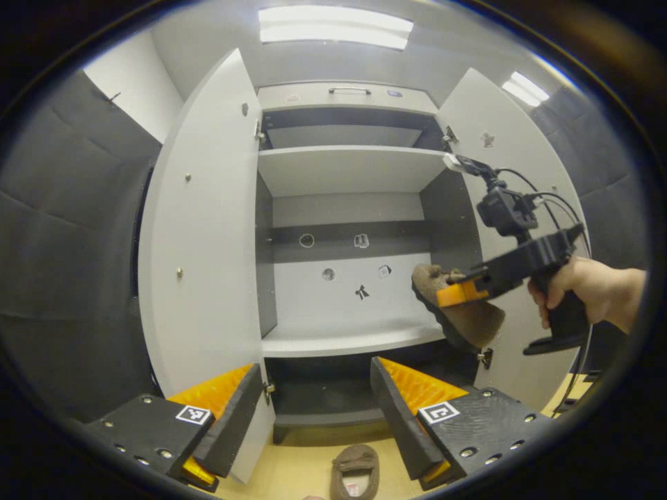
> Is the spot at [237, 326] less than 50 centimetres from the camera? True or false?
True.
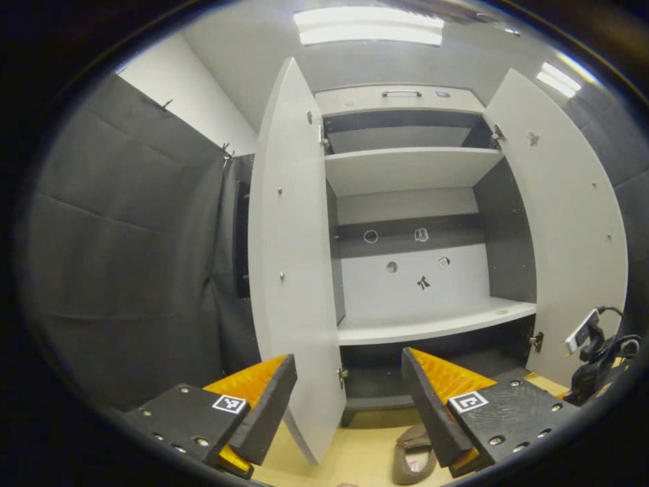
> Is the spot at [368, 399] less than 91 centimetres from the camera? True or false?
True.
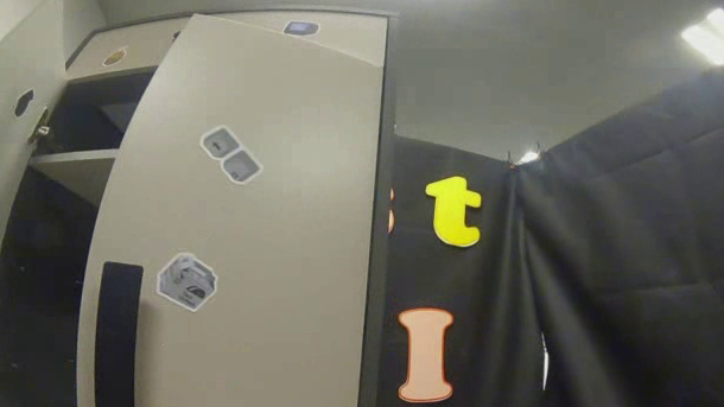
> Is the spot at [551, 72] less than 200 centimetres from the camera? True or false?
True.
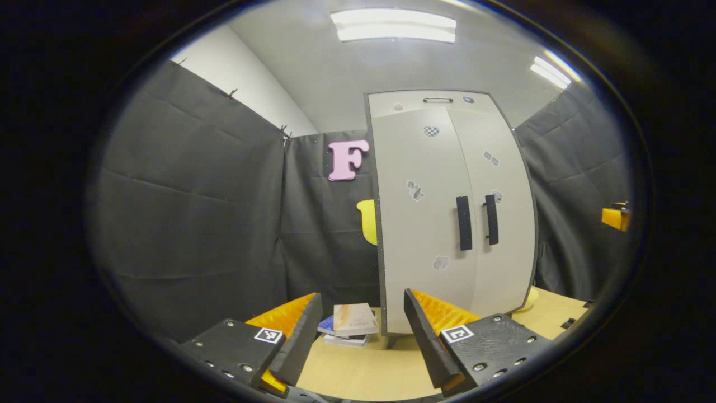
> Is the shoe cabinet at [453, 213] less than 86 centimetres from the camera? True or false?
True.
